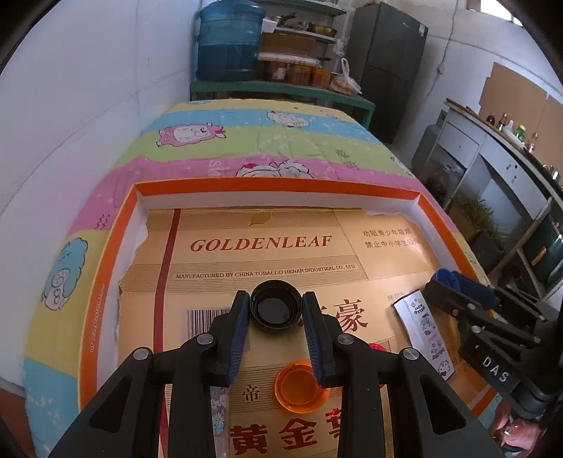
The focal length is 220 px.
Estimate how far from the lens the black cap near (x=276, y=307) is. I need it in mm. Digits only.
123
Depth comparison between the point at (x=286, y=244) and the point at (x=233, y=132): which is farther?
point at (x=233, y=132)
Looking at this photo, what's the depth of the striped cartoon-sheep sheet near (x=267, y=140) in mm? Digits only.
310
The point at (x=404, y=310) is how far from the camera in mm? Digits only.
133
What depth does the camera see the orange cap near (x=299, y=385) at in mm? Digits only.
101
